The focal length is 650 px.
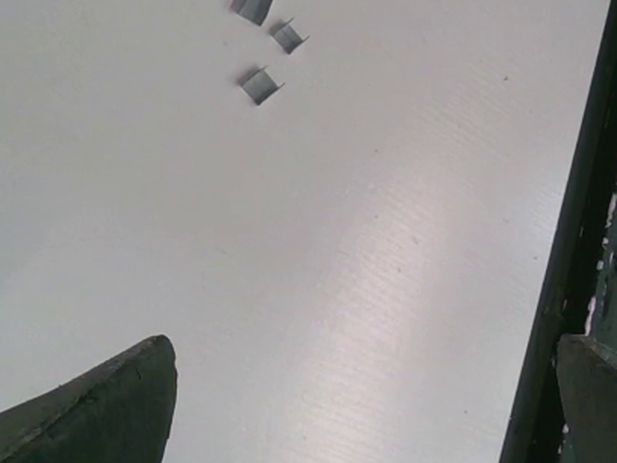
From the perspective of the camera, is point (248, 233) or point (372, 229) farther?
point (372, 229)

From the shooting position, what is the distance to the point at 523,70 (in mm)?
426

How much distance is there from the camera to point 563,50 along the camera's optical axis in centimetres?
44.8

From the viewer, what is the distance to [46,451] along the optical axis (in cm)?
9.2

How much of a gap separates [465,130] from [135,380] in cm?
31.0

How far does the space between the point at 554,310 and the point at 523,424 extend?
7.6cm

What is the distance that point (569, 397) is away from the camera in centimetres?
13.4

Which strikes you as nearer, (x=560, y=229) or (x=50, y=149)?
(x=50, y=149)

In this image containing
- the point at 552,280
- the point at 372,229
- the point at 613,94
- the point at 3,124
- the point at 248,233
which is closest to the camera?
the point at 3,124

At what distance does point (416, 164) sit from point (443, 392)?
12.9 centimetres

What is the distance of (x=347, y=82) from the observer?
1.193 ft

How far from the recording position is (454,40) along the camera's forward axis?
0.41 meters

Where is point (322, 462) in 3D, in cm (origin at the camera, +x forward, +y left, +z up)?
(30.9, -0.7, -11.1)

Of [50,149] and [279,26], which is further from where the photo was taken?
[279,26]

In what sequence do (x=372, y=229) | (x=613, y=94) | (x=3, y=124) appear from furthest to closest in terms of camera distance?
(x=613, y=94) → (x=372, y=229) → (x=3, y=124)

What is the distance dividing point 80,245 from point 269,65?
13.3cm

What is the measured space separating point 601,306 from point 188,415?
0.895 feet

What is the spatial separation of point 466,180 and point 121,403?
0.30m

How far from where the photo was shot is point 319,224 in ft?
1.10

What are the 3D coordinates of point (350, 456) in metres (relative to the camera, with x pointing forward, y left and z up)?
(0.314, -0.021, -0.111)

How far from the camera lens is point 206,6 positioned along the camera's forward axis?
338 mm

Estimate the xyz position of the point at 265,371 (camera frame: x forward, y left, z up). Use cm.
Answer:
(30.7, 2.0, -6.6)

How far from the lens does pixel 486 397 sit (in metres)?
0.36
